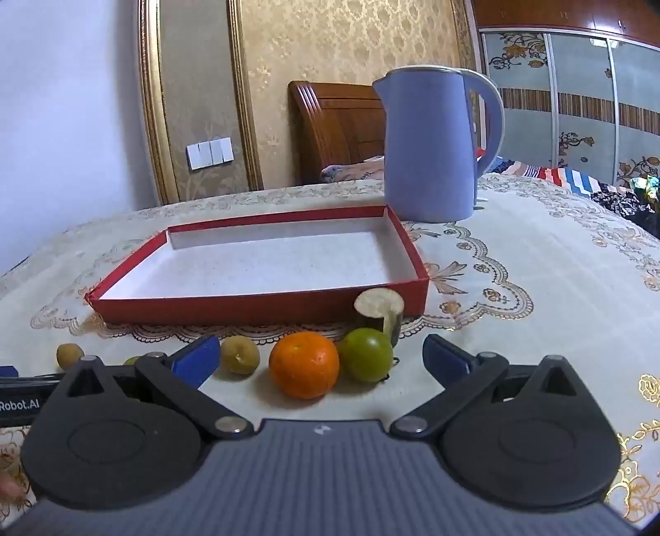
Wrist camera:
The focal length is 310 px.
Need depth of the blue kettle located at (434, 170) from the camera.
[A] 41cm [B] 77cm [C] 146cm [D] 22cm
A
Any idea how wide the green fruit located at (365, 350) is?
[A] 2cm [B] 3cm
B
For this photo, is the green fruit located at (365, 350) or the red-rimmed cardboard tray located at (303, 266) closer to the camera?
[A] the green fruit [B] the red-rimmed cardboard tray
A
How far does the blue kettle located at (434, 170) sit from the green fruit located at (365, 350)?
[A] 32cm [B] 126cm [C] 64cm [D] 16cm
A
